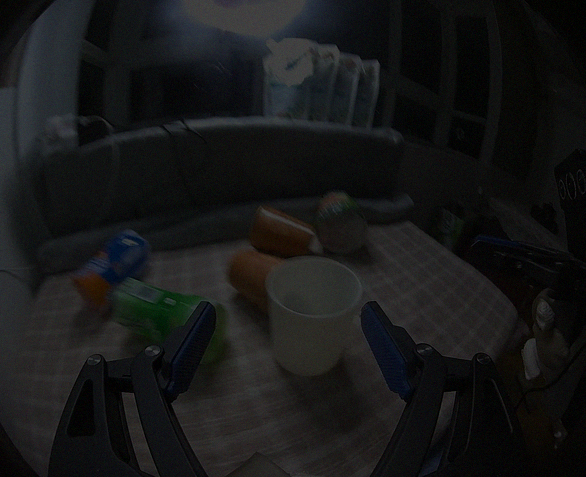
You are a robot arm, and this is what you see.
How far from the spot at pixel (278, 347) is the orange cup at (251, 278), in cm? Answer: 8.5
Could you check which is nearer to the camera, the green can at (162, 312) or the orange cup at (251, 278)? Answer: green can
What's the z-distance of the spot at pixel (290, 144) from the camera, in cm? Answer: 37.9
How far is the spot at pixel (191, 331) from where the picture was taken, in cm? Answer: 8.5
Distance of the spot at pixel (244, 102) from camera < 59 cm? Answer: Yes
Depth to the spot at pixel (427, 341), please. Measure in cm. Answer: 22.2
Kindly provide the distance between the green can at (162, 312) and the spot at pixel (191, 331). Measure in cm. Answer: 11.7
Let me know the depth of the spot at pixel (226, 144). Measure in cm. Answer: 33.6
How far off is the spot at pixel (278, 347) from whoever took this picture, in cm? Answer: 18.4
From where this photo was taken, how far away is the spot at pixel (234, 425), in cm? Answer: 14.2
